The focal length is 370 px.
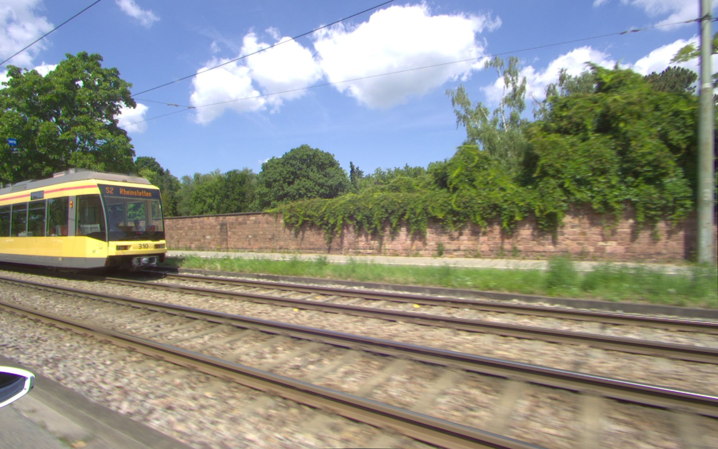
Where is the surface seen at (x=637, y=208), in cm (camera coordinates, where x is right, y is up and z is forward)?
(869, 68, 1150)

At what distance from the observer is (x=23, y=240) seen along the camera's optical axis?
1409 cm

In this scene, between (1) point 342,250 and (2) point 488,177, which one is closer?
(2) point 488,177

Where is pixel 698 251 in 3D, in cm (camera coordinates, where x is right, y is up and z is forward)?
(993, -57, 1074)

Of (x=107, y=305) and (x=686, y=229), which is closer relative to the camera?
(x=107, y=305)

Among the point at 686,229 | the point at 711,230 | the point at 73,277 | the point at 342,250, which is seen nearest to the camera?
the point at 711,230

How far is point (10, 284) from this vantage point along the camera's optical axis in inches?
452

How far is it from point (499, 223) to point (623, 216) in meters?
3.71

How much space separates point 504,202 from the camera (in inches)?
518

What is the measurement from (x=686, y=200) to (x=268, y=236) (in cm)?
1677

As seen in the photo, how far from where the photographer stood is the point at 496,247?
13.6m

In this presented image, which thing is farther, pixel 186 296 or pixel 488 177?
pixel 488 177

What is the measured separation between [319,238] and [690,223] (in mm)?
13499

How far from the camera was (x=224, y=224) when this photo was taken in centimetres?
2112

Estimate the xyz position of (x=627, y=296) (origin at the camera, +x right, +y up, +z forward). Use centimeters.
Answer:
(491, -114, 672)

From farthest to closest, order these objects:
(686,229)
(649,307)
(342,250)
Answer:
(342,250)
(686,229)
(649,307)

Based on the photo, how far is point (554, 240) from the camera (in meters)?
12.6

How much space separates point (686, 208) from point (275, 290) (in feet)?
39.5

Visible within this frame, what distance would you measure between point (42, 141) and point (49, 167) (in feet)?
6.15

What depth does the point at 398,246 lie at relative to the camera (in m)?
15.5

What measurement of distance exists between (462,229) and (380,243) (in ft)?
11.6

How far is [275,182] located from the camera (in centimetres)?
7491

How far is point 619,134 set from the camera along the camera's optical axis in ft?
38.2
